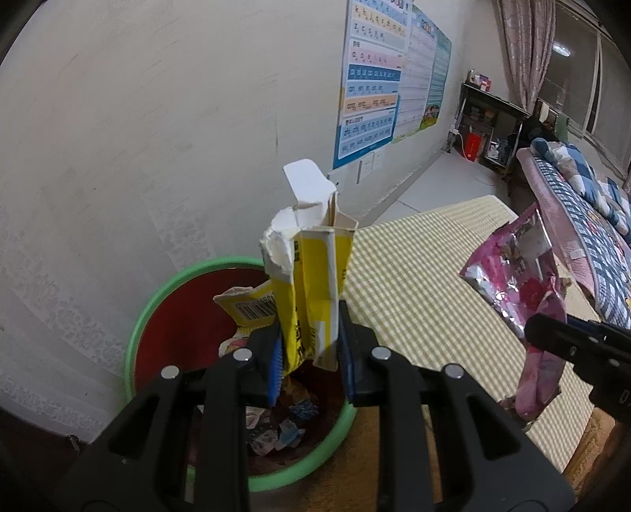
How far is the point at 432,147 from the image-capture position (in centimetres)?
149.9

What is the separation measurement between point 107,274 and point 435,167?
1.99 meters

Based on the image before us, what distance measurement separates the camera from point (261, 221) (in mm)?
510

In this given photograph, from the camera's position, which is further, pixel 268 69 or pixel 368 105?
pixel 368 105

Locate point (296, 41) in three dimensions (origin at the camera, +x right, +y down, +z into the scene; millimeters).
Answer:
(-30, -364, 312)

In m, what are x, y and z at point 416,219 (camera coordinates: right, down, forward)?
(0.181, -0.050, 0.400)

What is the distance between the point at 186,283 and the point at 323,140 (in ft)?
1.43

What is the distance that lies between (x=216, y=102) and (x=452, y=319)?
43.8 cm

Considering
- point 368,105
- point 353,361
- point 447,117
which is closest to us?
point 353,361

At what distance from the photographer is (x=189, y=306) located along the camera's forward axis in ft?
0.89

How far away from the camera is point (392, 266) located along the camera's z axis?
324 mm

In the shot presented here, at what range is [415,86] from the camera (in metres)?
0.78

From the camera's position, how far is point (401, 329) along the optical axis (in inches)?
9.98

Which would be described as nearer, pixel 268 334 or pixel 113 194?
pixel 268 334

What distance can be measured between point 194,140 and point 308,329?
1.055 feet

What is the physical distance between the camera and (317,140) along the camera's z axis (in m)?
0.51

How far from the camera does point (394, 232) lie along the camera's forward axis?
0.37 metres
